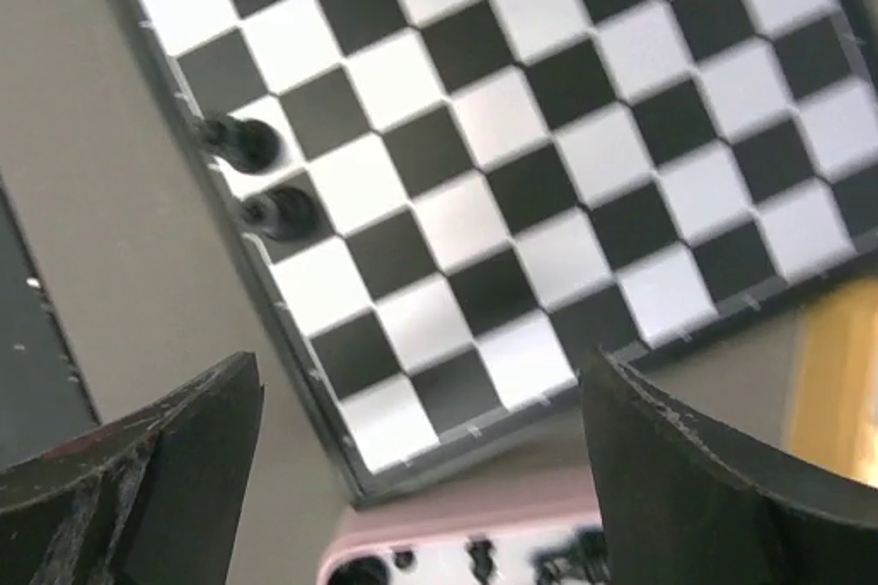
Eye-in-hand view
In what sideways direction, relative to this photo, does the black pawn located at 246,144 have to be moved to line up with the gripper? -> right
With the board located at 583,106 as the goal, is the required motion of the black pawn to the left or to the right in the image? -> right
If the gripper travels 9 cm the way it's pointing, do its fingertips pass the point level with the black pawn? Reply YES or NO. -> NO
